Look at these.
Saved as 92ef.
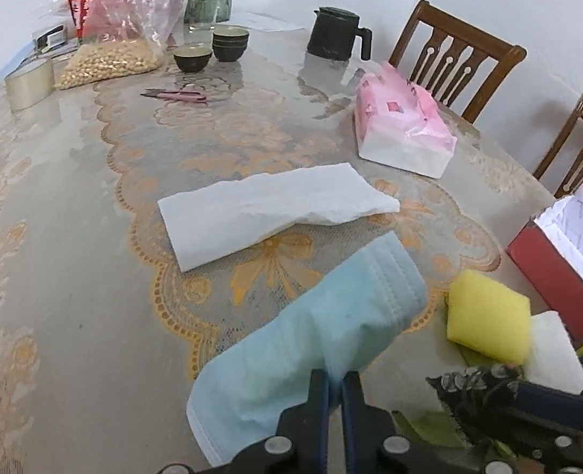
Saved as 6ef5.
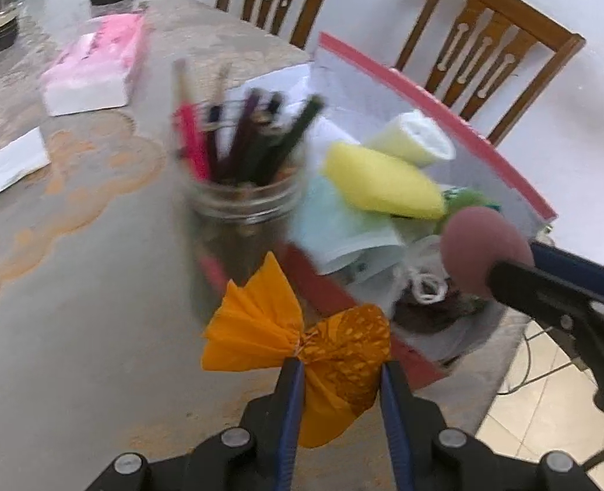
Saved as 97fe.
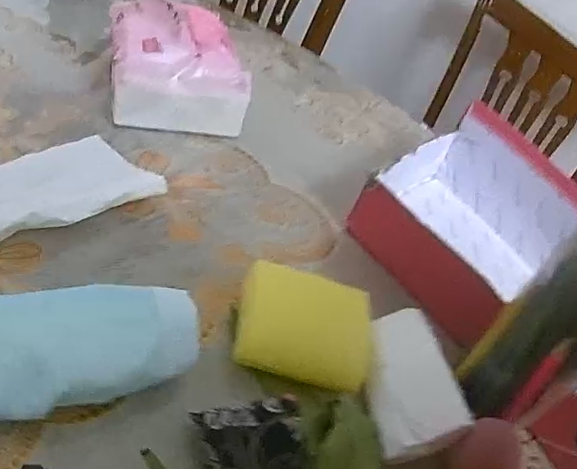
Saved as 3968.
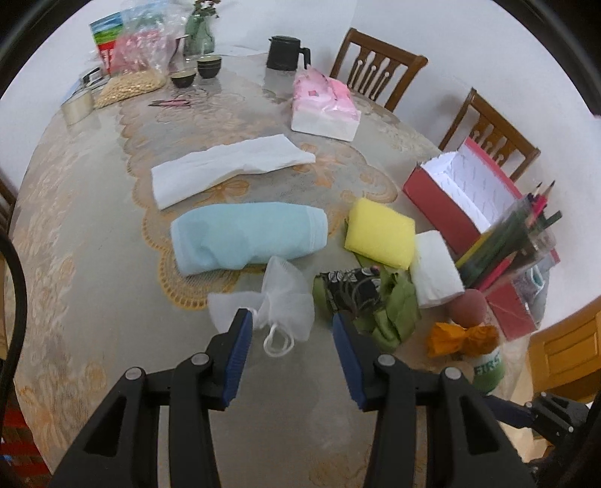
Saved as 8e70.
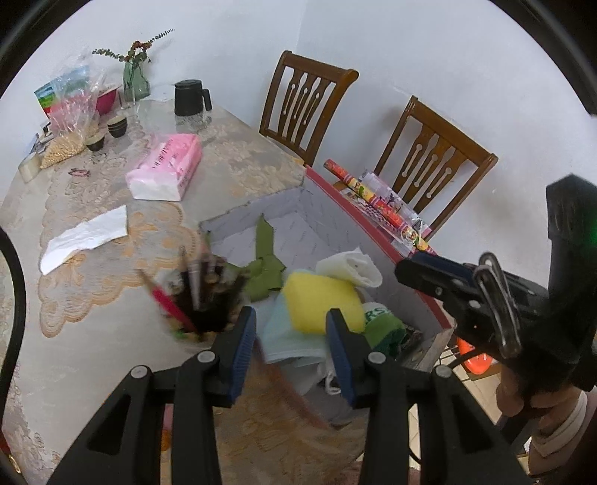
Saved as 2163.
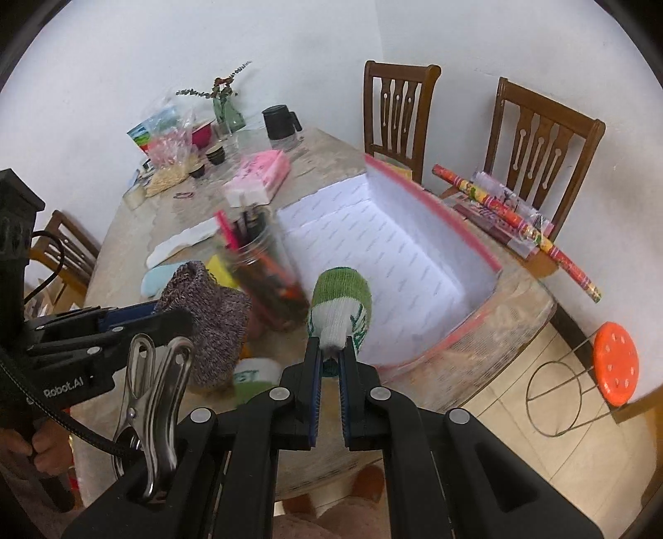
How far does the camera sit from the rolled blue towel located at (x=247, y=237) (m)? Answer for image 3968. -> 0.177
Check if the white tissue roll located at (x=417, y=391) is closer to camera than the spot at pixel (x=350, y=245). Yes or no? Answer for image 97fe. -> yes
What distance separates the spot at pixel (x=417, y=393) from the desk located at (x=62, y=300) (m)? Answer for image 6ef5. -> 0.266
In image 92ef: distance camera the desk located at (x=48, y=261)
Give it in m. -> 0.203
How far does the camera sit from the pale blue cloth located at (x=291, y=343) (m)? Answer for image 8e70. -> 0.184
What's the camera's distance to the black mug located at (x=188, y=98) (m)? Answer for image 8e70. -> 0.502
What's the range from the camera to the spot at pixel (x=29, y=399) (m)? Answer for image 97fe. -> 0.171
